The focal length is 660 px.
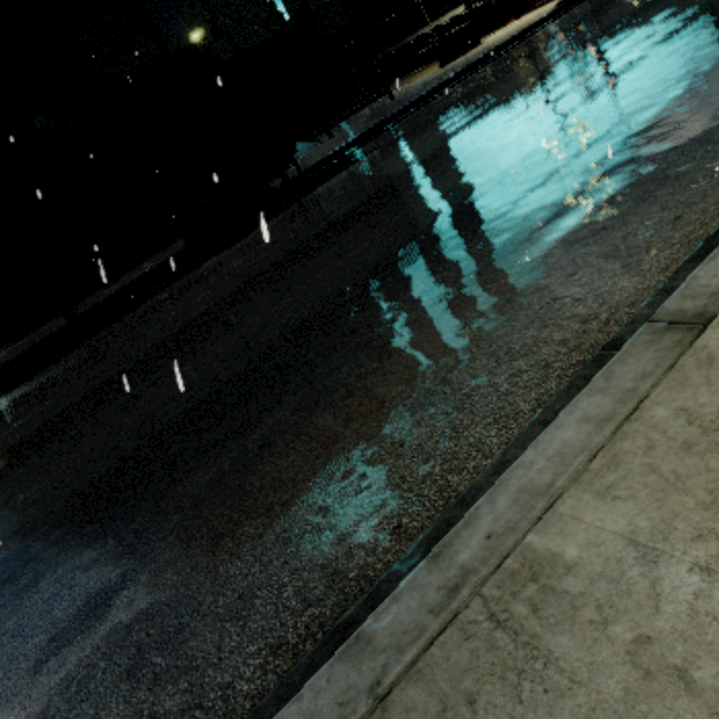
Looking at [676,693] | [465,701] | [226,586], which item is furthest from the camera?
[226,586]

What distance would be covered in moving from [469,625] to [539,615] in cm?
26

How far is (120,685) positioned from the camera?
3613 mm

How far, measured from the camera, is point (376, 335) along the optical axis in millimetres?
5924

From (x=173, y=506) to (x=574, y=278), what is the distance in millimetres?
3490

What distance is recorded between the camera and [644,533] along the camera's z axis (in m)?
2.31

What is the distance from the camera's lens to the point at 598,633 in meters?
2.09

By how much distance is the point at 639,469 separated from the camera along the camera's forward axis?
2.57 metres

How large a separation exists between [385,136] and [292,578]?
55.2ft

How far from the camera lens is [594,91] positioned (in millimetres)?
9837

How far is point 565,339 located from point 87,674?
11.3 ft

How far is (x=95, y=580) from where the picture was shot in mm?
4758

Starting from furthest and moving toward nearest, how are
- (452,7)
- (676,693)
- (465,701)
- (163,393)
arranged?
1. (452,7)
2. (163,393)
3. (465,701)
4. (676,693)

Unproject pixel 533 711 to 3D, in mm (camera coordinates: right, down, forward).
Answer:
(520, 1040, 2001)

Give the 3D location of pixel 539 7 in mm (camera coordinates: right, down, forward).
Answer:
(7978, -15615, 27997)

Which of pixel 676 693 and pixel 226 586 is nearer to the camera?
pixel 676 693

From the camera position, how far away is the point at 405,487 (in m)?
3.76

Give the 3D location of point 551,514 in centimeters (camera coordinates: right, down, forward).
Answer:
(76, 61, 262)

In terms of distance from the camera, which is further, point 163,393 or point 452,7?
point 452,7

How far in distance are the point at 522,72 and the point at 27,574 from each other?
14.9m

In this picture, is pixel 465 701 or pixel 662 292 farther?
pixel 662 292

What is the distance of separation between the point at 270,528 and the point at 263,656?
3.25ft

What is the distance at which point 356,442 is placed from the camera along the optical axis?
176 inches
